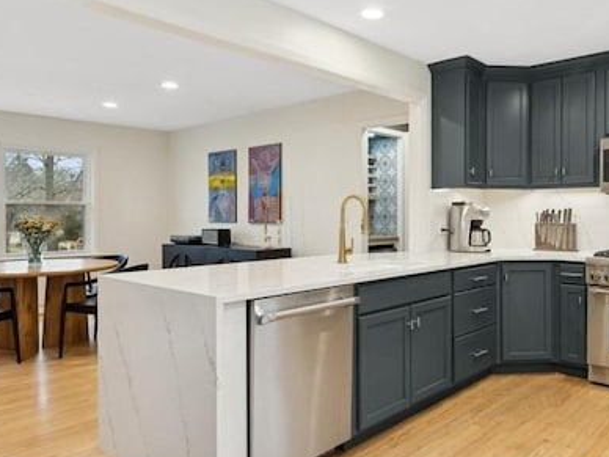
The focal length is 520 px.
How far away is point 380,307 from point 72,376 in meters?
2.67

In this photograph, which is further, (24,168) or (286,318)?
(24,168)

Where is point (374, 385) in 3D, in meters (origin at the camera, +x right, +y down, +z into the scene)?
(0.38, 0.83, 2.79)

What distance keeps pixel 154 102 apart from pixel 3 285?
2.34 metres

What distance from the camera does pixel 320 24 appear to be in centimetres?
329

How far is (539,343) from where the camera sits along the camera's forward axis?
12.3ft

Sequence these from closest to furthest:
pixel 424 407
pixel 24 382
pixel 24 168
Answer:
pixel 424 407 < pixel 24 382 < pixel 24 168

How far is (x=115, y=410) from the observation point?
2742 mm

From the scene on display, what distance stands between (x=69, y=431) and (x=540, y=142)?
3820 millimetres

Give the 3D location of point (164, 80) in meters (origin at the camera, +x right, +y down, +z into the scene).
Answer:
(-1.29, -1.39, 5.08)

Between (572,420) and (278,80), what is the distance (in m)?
3.73

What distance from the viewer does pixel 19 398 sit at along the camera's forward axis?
3.82 m

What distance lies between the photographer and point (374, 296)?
2773 mm

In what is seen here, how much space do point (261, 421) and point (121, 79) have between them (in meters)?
3.85

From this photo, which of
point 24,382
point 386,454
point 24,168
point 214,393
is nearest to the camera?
point 214,393

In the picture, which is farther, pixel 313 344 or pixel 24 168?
pixel 24 168

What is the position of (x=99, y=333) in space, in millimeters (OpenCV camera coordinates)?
(-988, 512, 2776)

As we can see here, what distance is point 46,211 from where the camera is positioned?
7.38 metres

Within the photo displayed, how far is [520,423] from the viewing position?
2.95 metres

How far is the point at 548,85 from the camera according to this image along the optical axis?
399 cm

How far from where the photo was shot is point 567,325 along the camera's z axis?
11.9ft

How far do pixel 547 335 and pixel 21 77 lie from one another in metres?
5.08

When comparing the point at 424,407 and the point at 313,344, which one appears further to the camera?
the point at 424,407
